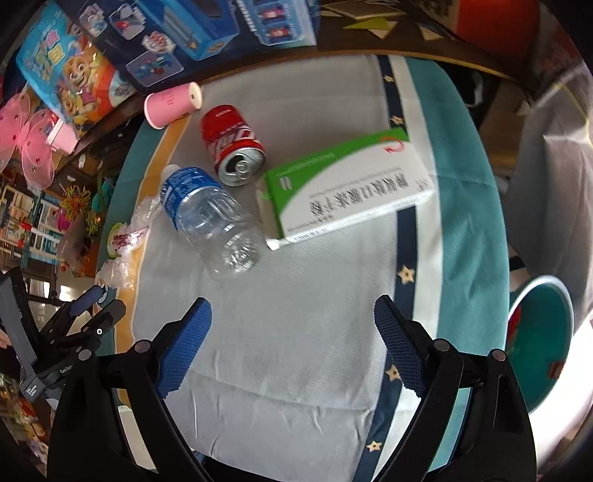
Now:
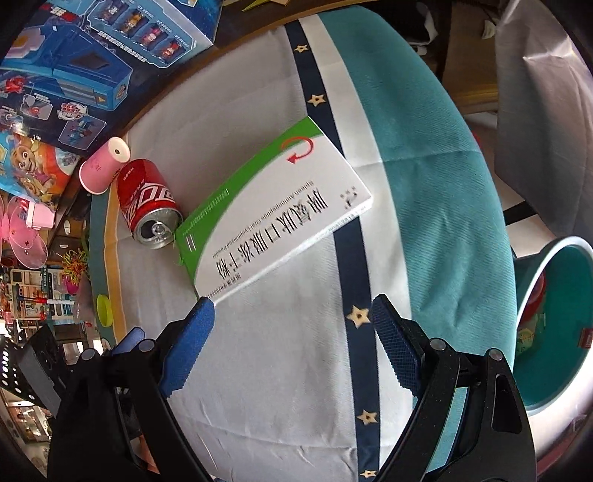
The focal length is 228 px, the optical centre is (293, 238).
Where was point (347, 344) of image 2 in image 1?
[394, 296]
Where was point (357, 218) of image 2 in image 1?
[414, 206]
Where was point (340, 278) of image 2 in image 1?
[397, 244]
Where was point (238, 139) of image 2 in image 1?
[330, 125]
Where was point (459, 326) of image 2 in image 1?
[471, 300]
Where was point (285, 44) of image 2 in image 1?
[376, 70]
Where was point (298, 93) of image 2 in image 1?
[384, 110]
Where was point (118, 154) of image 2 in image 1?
[193, 99]
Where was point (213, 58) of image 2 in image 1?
[311, 56]
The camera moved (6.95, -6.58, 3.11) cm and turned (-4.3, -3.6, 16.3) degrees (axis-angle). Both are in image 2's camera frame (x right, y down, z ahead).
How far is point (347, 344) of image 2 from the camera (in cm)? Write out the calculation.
In image 1: (394, 296)
Lens distortion: too large to triangulate
Depth ~ 14.7 cm
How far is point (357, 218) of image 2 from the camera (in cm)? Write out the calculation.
In image 1: (414, 206)
Lens distortion: too large to triangulate
Depth ~ 15.5 cm
